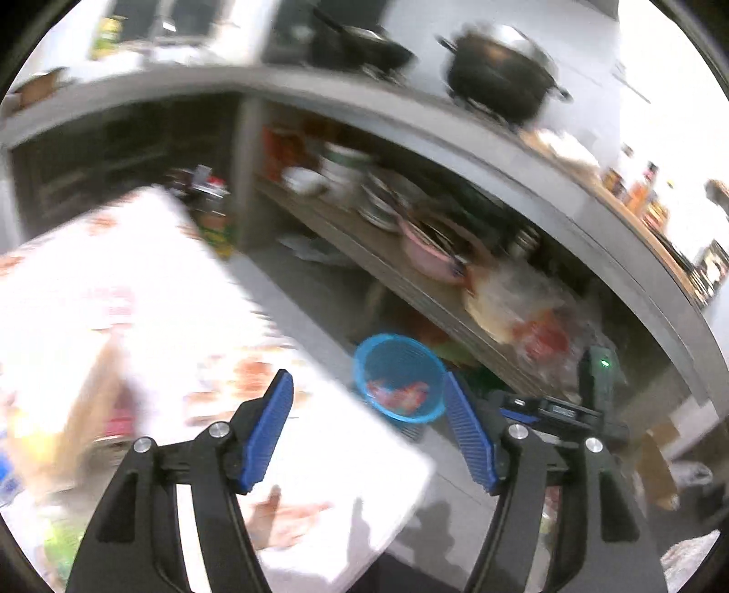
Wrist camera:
Could you figure out which of point (480, 466) and point (488, 330) is farther away? Use a full sentence.

Seen from the camera, of point (480, 466) and point (488, 330) the further one is point (488, 330).

Could you tell me how far apart the white table near (136, 329) and the low shelf near (410, 273) really are? Use a full sentence.

The 3D distance between the white table near (136, 329) and the low shelf near (410, 273) comes to 0.608 meters.

Which is more close to camera, the low shelf near (410, 273) or the white table near (136, 329)? Use a full sentence.

Comparing the low shelf near (410, 273) with the white table near (136, 329), the nearer to the camera is the white table.

Point (150, 380): more than 0.5 meters from the lens or not? True or false?

false

Distance to point (438, 80) exceeds distance to point (318, 389) by how much? Use a full sentence.

Seen from the camera, point (438, 80) lies further off than point (318, 389) by about 0.407 meters.

